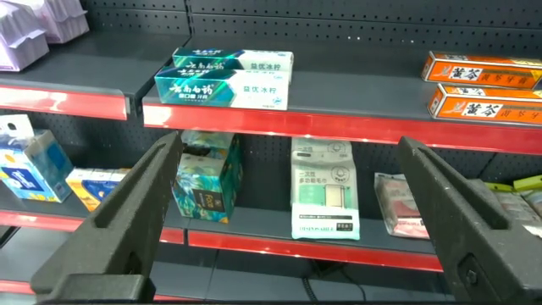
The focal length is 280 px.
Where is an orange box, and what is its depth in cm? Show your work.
Location: (511, 106)
Edges: (484, 121), (486, 87)
Size in pixels = sqrt((486 - 484)**2 + (121 - 87)**2) = 34 px
True size ~ 5.2 cm
Depth = focal length * true size / size in pixels = 280 * 5.2 / 34 = 42.8 cm
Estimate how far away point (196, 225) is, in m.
0.718
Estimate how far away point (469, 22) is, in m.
0.598
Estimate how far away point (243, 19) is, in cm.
62.7
